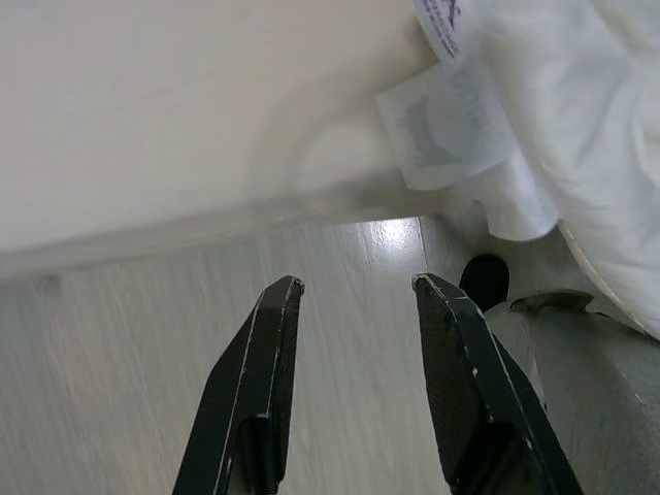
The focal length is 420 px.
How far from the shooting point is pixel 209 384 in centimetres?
7.1

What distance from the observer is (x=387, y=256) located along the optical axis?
28.42 inches

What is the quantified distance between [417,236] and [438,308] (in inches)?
24.66

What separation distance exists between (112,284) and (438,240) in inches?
24.92

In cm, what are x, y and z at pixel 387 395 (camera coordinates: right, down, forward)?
(9.3, 26.3, 75.1)

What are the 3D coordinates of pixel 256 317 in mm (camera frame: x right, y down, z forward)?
(-16, 14, 85)

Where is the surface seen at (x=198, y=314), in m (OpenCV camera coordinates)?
(-0.259, 0.128, 0.804)

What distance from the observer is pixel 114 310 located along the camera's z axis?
2.770ft

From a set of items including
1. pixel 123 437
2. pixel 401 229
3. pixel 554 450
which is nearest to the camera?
pixel 554 450

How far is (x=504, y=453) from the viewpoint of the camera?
68 mm

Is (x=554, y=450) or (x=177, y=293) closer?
(x=554, y=450)

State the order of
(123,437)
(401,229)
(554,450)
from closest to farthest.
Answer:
1. (554,450)
2. (401,229)
3. (123,437)

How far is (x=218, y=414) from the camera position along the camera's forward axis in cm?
6.6

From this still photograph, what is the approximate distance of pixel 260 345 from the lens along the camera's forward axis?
3.06 inches

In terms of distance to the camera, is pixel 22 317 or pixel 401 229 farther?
pixel 22 317

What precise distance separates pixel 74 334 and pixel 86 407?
16.1 cm

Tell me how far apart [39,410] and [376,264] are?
2.656 feet

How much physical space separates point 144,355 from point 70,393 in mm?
214

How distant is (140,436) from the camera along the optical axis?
0.87 meters

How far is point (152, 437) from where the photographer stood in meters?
0.87

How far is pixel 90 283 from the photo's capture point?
0.85 m

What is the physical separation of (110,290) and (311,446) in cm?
49.7
